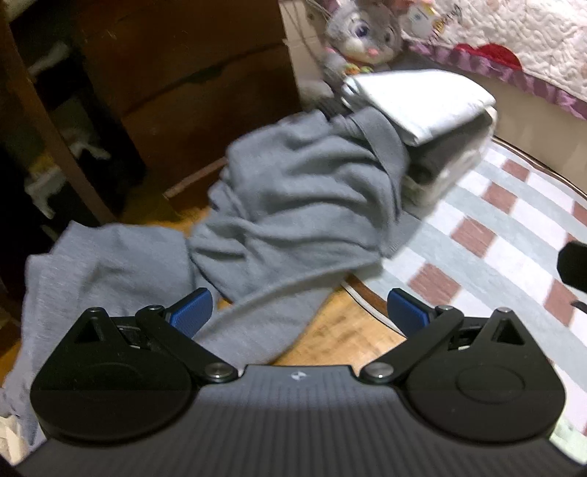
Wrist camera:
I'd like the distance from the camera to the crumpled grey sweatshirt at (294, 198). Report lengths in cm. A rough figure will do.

Roughly 37 cm from the viewpoint.

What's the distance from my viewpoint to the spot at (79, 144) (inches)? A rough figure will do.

Its depth is about 18 in.

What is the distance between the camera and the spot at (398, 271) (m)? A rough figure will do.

Somewhere near 0.38 m.

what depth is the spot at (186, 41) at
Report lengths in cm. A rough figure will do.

It's about 35 cm away.

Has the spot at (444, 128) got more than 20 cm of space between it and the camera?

yes

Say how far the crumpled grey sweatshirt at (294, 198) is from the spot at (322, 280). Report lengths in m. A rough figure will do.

My estimate is 0.12 m.

